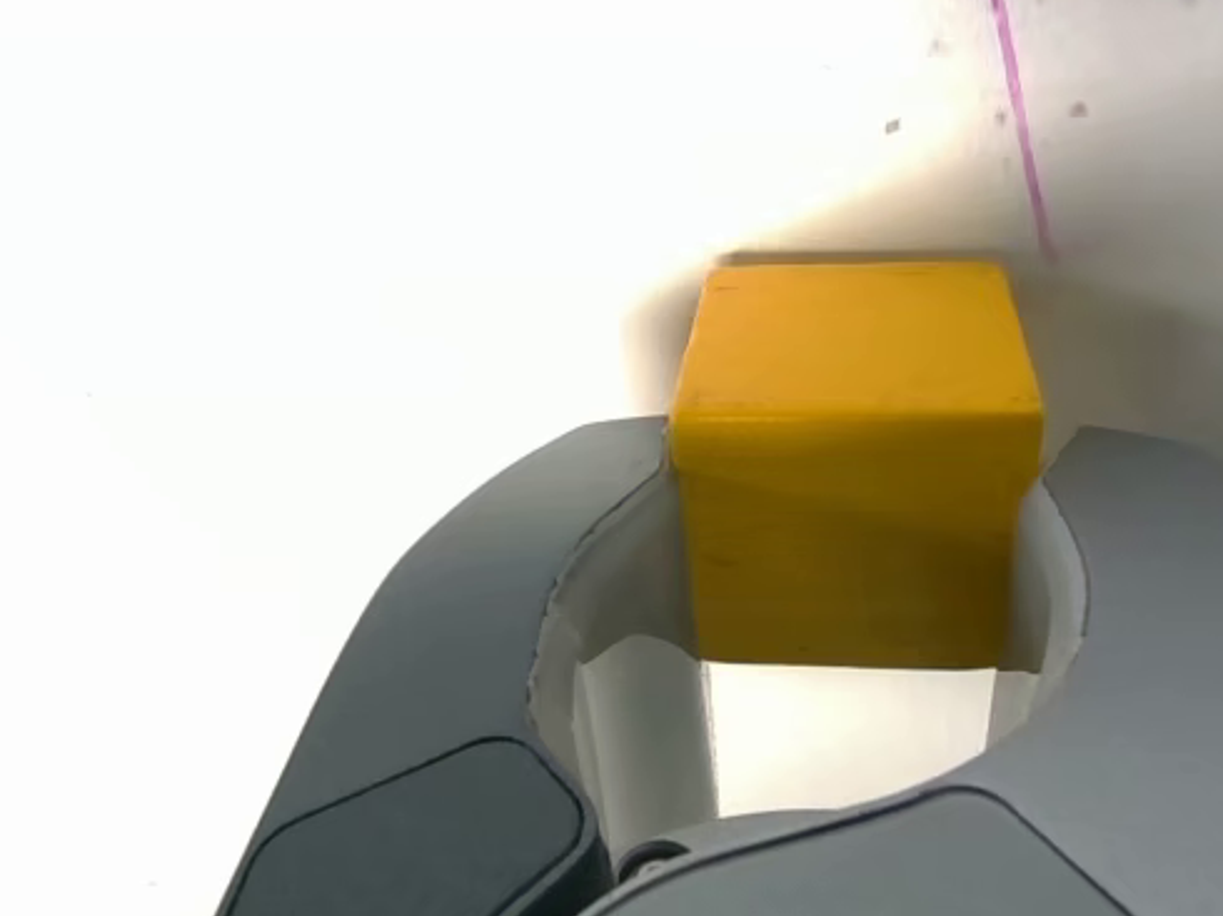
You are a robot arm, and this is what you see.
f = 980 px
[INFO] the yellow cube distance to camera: 4.0 inches
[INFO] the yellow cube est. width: 1.5 inches
